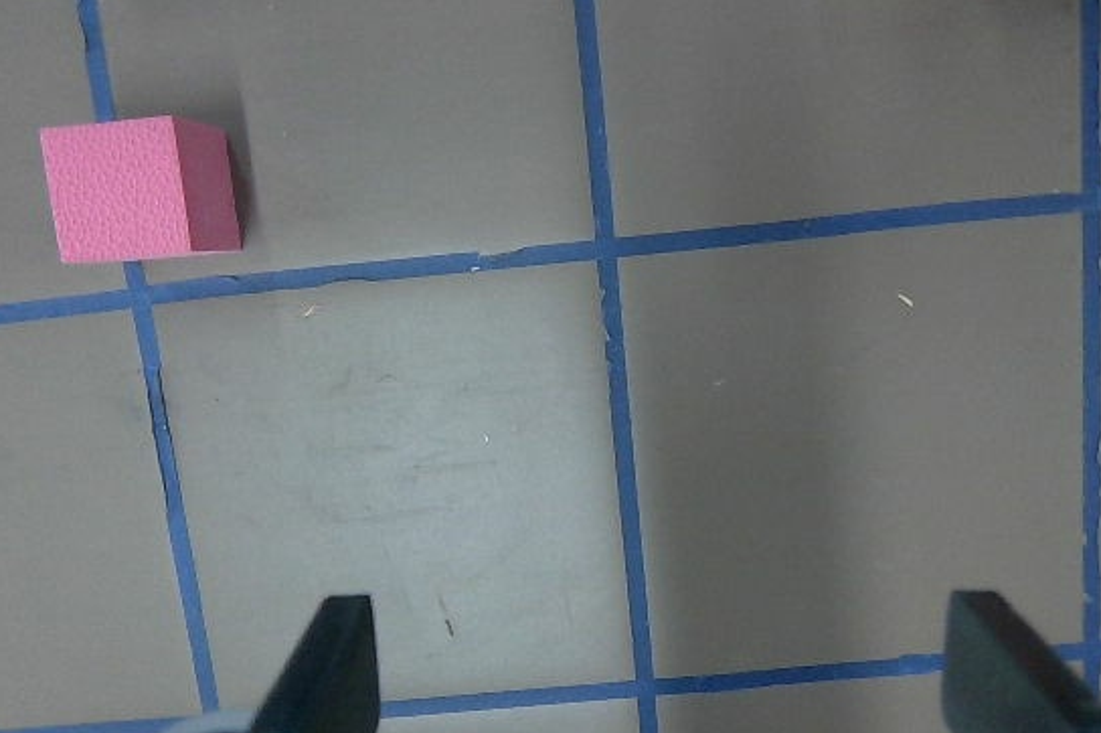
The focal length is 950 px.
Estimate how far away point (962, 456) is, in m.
0.49
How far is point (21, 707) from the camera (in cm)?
52.3
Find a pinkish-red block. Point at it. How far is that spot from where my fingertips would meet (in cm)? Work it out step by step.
Where the fingertips would meet: pixel (659, 609), depth ≈ 15.9 cm
Pinkish-red block: pixel (140, 189), depth ≈ 41.3 cm
Ahead = object depth - fingertip depth = 41.3 - 15.9 = 25.4 cm
Right of the fingertips ≈ -20.8 cm
Down from the fingertips ≈ -12.2 cm
Total distance = √(ahead² + right² + down²) = √(25.4² + (-20.8)² + (-12.2)²) = 35.0 cm
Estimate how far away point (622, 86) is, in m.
0.46
